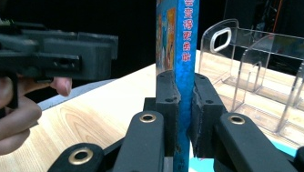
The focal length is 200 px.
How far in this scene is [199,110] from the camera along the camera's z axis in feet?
0.26

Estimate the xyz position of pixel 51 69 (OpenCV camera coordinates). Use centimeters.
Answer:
(-6.2, -1.0, 12.5)

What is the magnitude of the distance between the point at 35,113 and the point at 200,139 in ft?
0.56

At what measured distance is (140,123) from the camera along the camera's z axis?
6.9cm

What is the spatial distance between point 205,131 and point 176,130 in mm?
12

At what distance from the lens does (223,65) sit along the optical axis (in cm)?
43.7

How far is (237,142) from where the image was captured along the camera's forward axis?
6.0 centimetres

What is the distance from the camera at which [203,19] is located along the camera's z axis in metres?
1.45

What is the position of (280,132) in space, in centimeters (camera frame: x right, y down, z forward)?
(21.1, 7.6, 31.0)

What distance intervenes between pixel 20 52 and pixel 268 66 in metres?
2.18

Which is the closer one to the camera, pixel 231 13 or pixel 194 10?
pixel 194 10

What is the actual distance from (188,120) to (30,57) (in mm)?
95

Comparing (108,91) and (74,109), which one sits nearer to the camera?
(74,109)

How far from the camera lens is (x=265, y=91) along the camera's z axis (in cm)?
41.9

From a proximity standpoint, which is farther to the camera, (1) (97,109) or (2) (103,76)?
(1) (97,109)

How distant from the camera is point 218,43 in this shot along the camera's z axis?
0.42 metres

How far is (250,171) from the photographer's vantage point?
49mm
